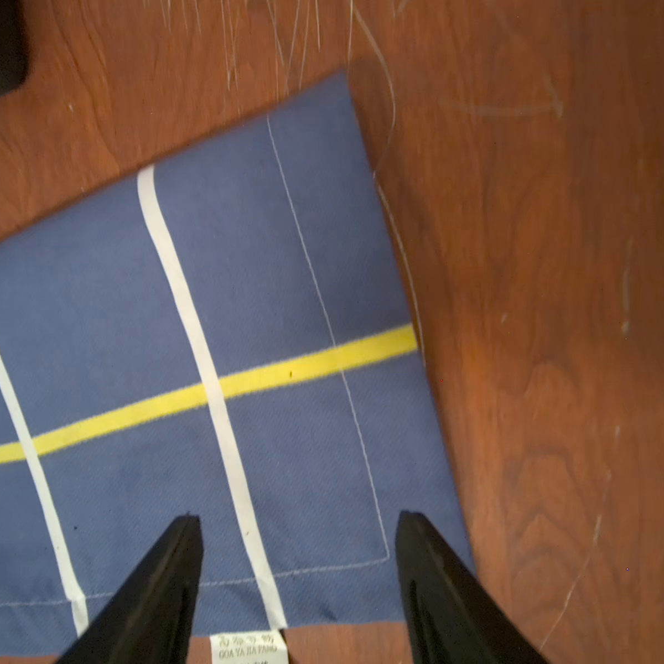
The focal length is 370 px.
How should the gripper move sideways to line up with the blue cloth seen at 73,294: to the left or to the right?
left
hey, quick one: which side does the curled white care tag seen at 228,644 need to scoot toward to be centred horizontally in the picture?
right
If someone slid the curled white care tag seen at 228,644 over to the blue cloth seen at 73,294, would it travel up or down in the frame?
up
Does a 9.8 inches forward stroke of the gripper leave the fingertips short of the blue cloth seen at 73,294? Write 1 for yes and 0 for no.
0
